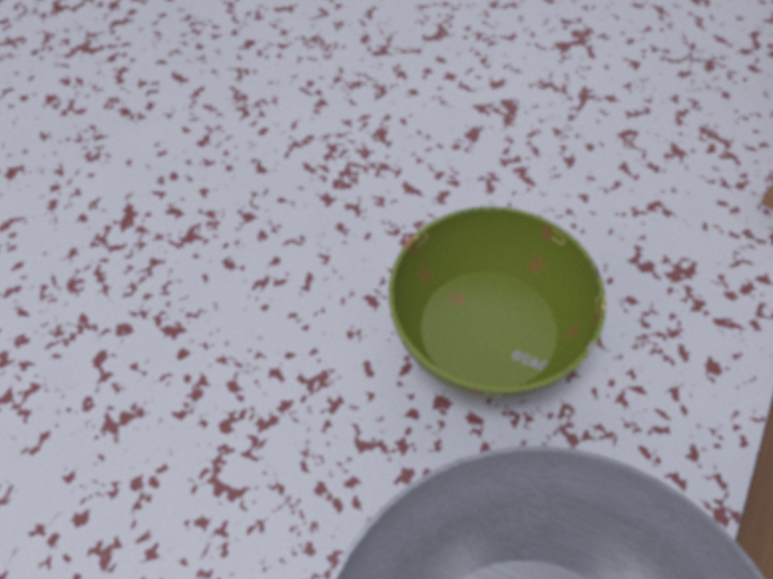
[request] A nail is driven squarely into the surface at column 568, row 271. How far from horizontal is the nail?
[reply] about 20 degrees
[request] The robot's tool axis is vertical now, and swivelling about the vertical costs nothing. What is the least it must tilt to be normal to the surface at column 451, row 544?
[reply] about 41 degrees
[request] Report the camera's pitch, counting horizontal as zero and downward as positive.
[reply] about 58 degrees
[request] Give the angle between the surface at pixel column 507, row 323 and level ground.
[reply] about 0 degrees
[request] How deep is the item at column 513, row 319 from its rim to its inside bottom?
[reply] about 28 mm
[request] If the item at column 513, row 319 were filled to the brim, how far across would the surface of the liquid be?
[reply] about 76 mm
